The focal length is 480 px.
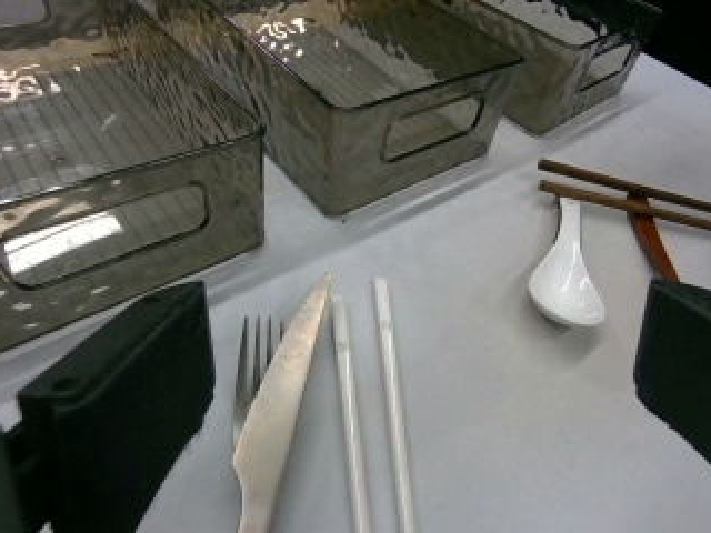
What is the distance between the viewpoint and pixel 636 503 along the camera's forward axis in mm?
203

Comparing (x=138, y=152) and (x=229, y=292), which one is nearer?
(x=229, y=292)

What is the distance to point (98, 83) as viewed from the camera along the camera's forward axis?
1.221ft

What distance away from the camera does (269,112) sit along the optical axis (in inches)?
12.06

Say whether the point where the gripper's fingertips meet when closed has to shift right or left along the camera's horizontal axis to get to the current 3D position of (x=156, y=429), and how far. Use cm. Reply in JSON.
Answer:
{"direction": "left", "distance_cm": 4.7}

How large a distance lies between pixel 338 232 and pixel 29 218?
0.156m

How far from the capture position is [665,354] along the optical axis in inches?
3.18

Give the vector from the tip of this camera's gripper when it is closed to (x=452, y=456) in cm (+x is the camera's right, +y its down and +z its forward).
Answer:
(2.6, 7.7, 9.8)

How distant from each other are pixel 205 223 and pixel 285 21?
0.317m

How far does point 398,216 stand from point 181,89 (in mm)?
155

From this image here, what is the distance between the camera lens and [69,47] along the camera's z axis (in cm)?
38.6

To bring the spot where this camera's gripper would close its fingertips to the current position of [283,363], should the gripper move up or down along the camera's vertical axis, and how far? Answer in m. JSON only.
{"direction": "down", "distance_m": 0.034}

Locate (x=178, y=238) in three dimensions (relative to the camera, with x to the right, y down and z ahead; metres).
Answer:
(-0.084, -0.013, 0.237)

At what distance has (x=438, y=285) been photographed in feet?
0.904

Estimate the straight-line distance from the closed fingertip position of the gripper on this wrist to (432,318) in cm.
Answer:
15.0

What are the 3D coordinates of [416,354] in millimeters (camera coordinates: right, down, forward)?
(31, 45, 244)

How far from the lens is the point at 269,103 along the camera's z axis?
30.2cm

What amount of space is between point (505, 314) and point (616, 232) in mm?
121

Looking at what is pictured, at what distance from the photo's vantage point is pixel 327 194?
289mm

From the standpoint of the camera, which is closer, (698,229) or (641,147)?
(698,229)

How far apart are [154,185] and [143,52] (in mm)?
178

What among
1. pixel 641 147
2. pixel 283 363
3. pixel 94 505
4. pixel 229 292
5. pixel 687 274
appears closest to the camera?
pixel 94 505

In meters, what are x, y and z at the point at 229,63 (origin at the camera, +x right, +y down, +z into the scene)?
(-0.083, -0.135, 0.325)

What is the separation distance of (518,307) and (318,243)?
0.122m

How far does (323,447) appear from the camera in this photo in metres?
0.209

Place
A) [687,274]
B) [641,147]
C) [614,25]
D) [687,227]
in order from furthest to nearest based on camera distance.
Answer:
[614,25]
[641,147]
[687,227]
[687,274]

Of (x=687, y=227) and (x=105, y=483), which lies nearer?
(x=105, y=483)
